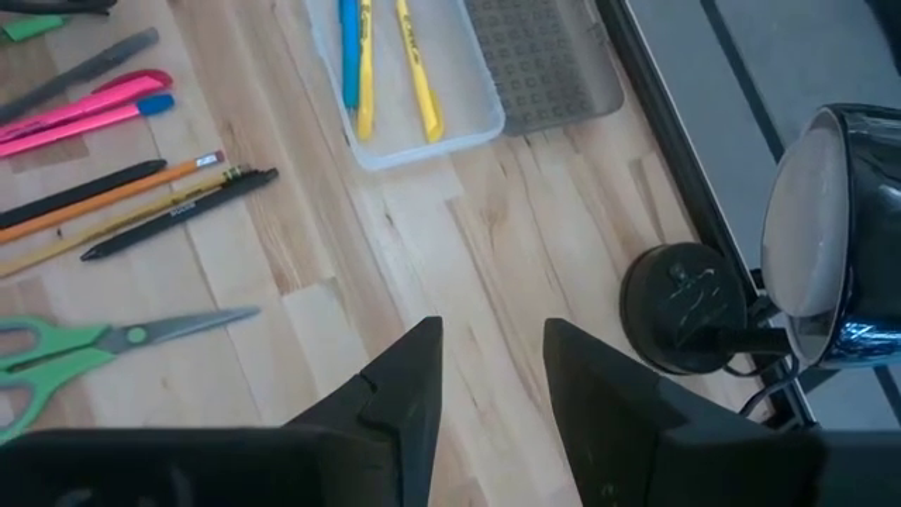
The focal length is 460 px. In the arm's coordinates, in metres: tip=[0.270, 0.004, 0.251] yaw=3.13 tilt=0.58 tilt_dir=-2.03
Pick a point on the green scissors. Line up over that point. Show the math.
Green scissors: pixel (71, 351)
Where the gripper would land: (372, 330)
Offset right in the image: about -0.203 m
Offset up in the image: about -0.015 m
Image right, in the arm's axes = (cos(yaw), sin(yaw)) = (cos(3.13), sin(3.13)) = (-1.000, 0.012)
Image up, in the arm's axes = (-sin(yaw), cos(yaw)) = (-0.012, -1.000)
Move = offset right * image right + offset up * image up = -0.203 * (-1.000, 0.012) + (-0.015) * (-0.012, -1.000) = (0.203, 0.013) m
Target = tip + move = (0.270, 0.004) + (0.203, 0.013) = (0.473, 0.017) m
Length of the move = sqrt(0.203^2 + 0.013^2) = 0.203 m
Lined up already (within 0.02 m)? 0.203 >= 0.02, so no
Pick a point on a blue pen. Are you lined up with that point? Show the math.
Blue pen: pixel (352, 103)
Where the gripper would land: (372, 330)
Offset right in the image: about -0.024 m
Offset up in the image: about 0.188 m
Image right, in the arm's axes = (cos(yaw), sin(yaw)) = (cos(3.13), sin(3.13)) = (-1.000, 0.012)
Image up, in the arm's axes = (-sin(yaw), cos(yaw)) = (-0.012, -1.000)
Move = offset right * image right + offset up * image up = -0.024 * (-1.000, 0.012) + 0.188 * (-0.012, -1.000) = (0.022, -0.188) m
Target = tip + move = (0.270, 0.004) + (0.022, -0.188) = (0.292, -0.184) m
Length of the move = sqrt(0.022^2 + (-0.188)^2) = 0.189 m
Lined up (within 0.02 m)? 0.189 >= 0.02, so no
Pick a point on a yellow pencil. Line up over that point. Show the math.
Yellow pencil: pixel (211, 183)
Where the gripper would land: (372, 330)
Offset right in the image: about -0.127 m
Offset up in the image: about 0.111 m
Image right, in the arm's axes = (cos(yaw), sin(yaw)) = (cos(3.13), sin(3.13)) = (-1.000, 0.012)
Image up, in the arm's axes = (-sin(yaw), cos(yaw)) = (-0.012, -1.000)
Move = offset right * image right + offset up * image up = -0.127 * (-1.000, 0.012) + 0.111 * (-0.012, -1.000) = (0.126, -0.113) m
Target = tip + move = (0.270, 0.004) + (0.126, -0.113) = (0.396, -0.109) m
Length of the move = sqrt(0.126^2 + (-0.113)^2) = 0.169 m
Lined up already (within 0.02 m)? 0.169 >= 0.02, so no
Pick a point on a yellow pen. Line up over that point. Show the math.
Yellow pen: pixel (430, 107)
Where the gripper would land: (372, 330)
Offset right in the image: about 0.043 m
Offset up in the image: about 0.193 m
Image right, in the arm's axes = (cos(yaw), sin(yaw)) = (cos(3.13), sin(3.13)) = (-1.000, 0.012)
Image up, in the arm's axes = (-sin(yaw), cos(yaw)) = (-0.012, -1.000)
Move = offset right * image right + offset up * image up = 0.043 * (-1.000, 0.012) + 0.193 * (-0.012, -1.000) = (-0.045, -0.192) m
Target = tip + move = (0.270, 0.004) + (-0.045, -0.192) = (0.225, -0.188) m
Length of the move = sqrt((-0.045)^2 + (-0.192)^2) = 0.197 m
Lined up already (within 0.02 m)? 0.197 >= 0.02, so no
